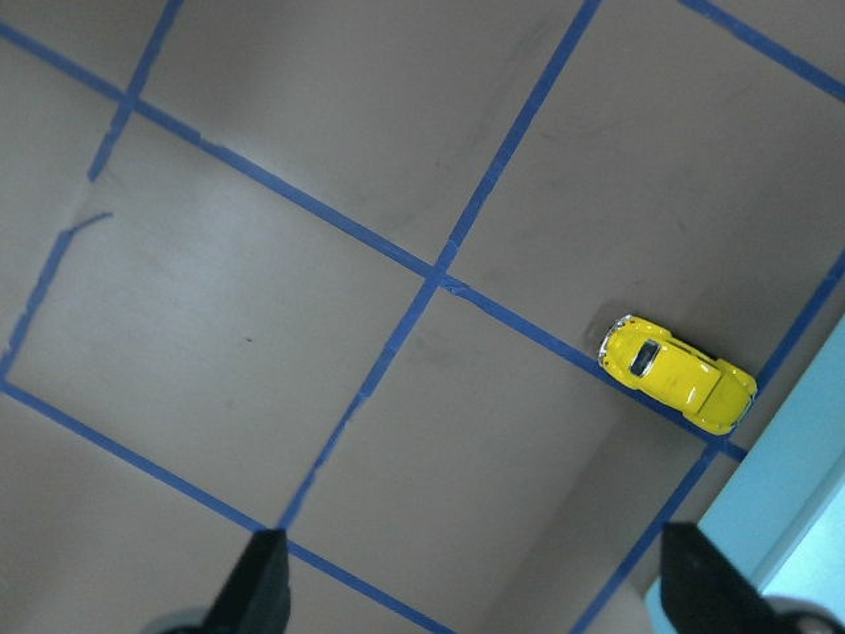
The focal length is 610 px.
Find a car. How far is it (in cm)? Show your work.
Position in the image: (703, 386)
Edges: (607, 335), (745, 412)
Apparent size = sqrt((745 - 607)**2 + (412 - 335)**2) = 158 px
Real size ~ 10.7 cm
Depth = focal length * real size / apparent size = 610 * 10.7 / 158 = 41.3 cm
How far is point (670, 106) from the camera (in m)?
0.41
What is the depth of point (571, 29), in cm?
40.5
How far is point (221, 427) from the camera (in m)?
0.46
